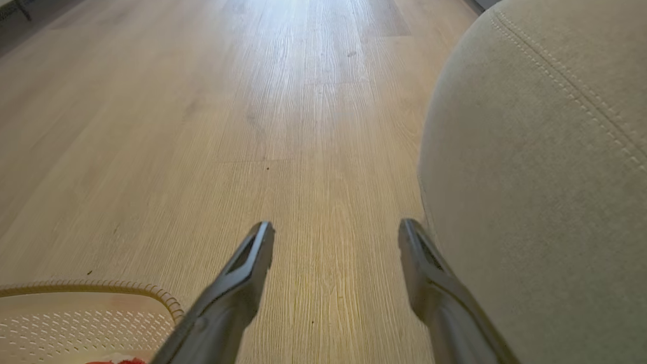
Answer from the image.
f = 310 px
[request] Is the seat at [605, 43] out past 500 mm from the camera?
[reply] no
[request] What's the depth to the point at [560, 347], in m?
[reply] approximately 0.17 m
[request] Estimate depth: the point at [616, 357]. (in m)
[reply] approximately 0.14 m
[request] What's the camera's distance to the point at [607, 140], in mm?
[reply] approximately 160 mm
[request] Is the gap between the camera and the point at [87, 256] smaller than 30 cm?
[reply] no
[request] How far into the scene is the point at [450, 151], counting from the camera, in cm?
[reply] approximately 31 cm
